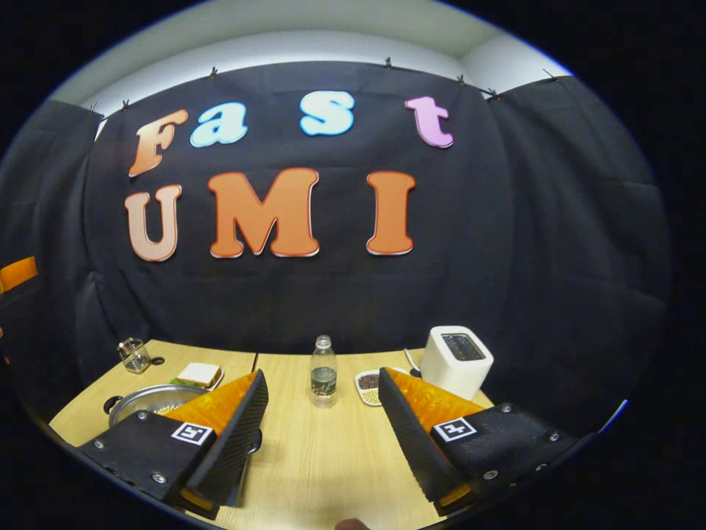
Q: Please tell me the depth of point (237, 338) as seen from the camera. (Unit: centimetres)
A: About 67.7 cm.
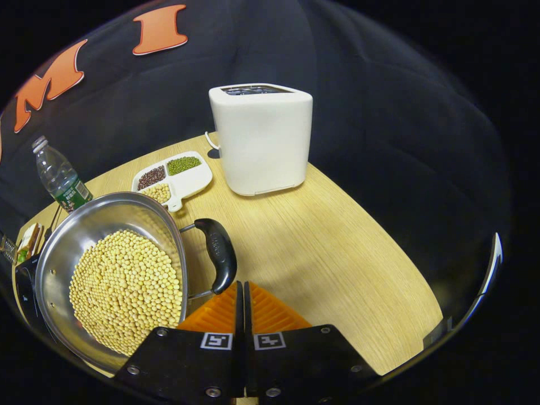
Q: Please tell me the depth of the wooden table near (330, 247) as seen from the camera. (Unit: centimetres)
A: About 19.3 cm.
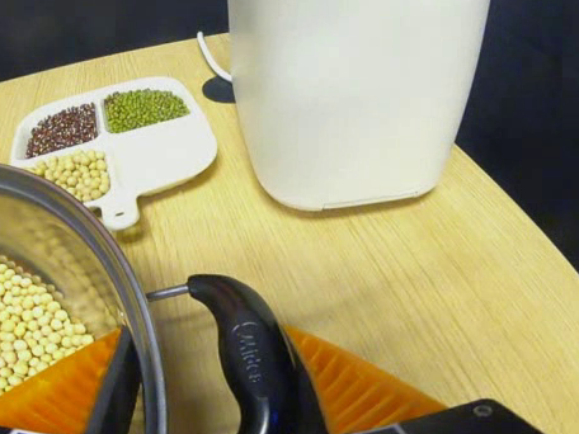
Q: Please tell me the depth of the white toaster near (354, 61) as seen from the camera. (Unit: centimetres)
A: About 15.9 cm.
